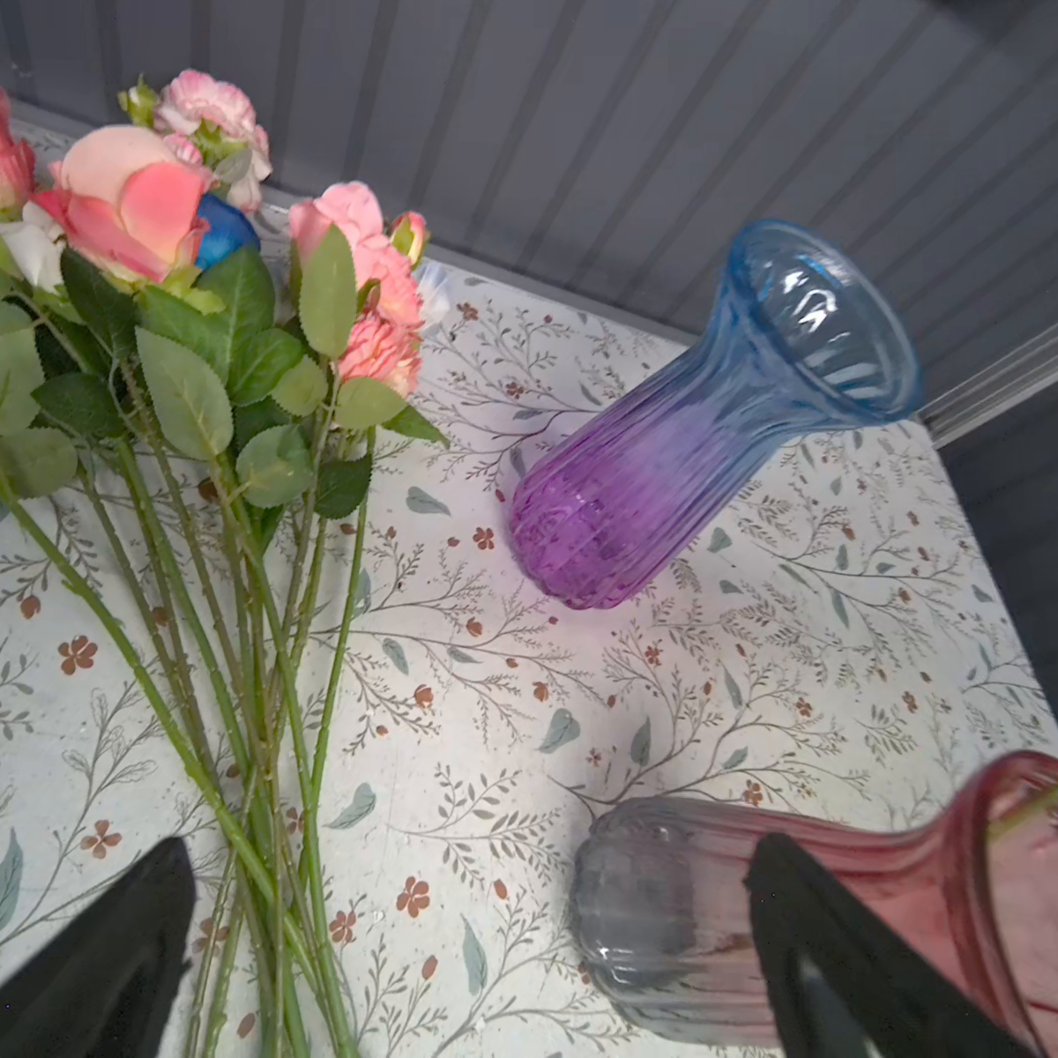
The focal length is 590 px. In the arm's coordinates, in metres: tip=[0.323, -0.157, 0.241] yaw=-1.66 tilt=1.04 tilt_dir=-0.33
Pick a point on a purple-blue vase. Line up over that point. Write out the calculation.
Purple-blue vase: pixel (602, 487)
Spot straight below the gripper: (289, 890)
Gap right in the picture ~ 0.134 m
Gap up in the picture ~ 0.179 m
Picture right, in the arm's axes = (cos(yaw), sin(yaw)) = (cos(-1.66), sin(-1.66)) = (-0.089, -0.996)
Picture up, in the arm's axes = (-sin(yaw), cos(yaw)) = (0.996, -0.089)
Move = gap right * picture right + gap up * picture up = 0.134 * (-0.089, -0.996) + 0.179 * (0.996, -0.089) = (0.166, -0.149) m
New position = tip + move = (0.323, -0.157) + (0.166, -0.149) = (0.489, -0.306) m
Length of the move = sqrt(0.166**2 + (-0.149)**2) = 0.223 m
Lined up before the move (within 0.02 m)? 0.223 >= 0.02, so no
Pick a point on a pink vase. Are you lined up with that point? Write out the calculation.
Pink vase: pixel (1048, 920)
Spot straight below the gripper: (289, 890)
Gap right in the picture ~ 0.231 m
Gap up in the picture ~ -0.012 m
Picture right, in the arm's axes = (cos(yaw), sin(yaw)) = (cos(-1.66), sin(-1.66)) = (-0.089, -0.996)
Picture up, in the arm's axes = (-sin(yaw), cos(yaw)) = (0.996, -0.089)
Move = gap right * picture right + gap up * picture up = 0.231 * (-0.089, -0.996) + (-0.012) * (0.996, -0.089) = (-0.033, -0.229) m
New position = tip + move = (0.323, -0.157) + (-0.033, -0.229) = (0.290, -0.386) m
Length of the move = sqrt((-0.033)**2 + (-0.229)**2) = 0.231 m
Lined up (within 0.02 m)? 0.231 >= 0.02, so no
